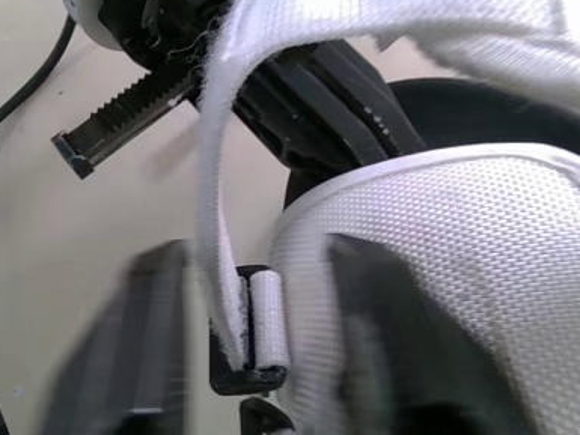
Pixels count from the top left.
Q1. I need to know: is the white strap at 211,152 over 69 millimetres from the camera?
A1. yes

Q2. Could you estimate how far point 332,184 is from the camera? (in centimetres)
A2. Approximately 11.2 centimetres.

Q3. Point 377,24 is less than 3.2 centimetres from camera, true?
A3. no

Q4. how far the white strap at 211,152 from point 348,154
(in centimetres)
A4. Roughly 4.6 centimetres.

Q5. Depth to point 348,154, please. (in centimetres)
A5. The depth is 12.6 centimetres.

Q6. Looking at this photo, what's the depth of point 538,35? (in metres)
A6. 0.069 metres or so.

